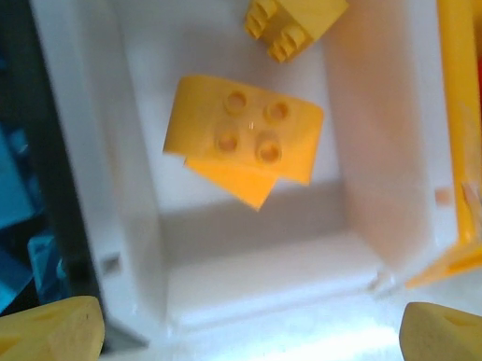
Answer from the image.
| three-part fingertip move to the yellow brick at x=294, y=7 | Right: 2 centimeters, up: 7 centimeters, forward: 9 centimeters |
